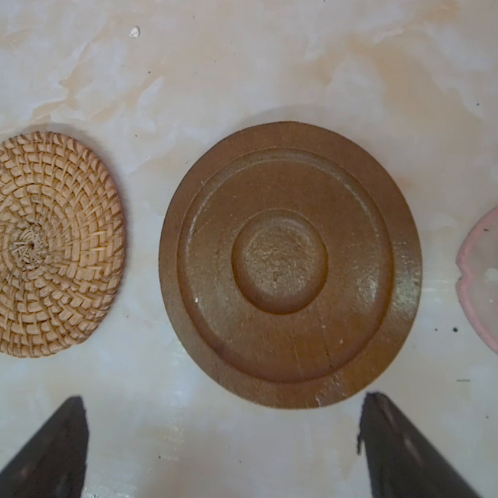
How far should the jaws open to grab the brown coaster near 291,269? 10.7 cm.
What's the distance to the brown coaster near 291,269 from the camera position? 16.7 cm.
